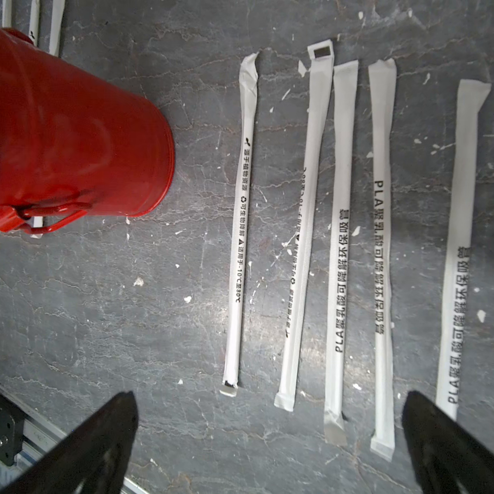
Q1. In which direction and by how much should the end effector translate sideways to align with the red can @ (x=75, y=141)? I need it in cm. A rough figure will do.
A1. 11 cm left.

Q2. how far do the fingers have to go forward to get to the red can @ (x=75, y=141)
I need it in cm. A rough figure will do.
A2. 9 cm.

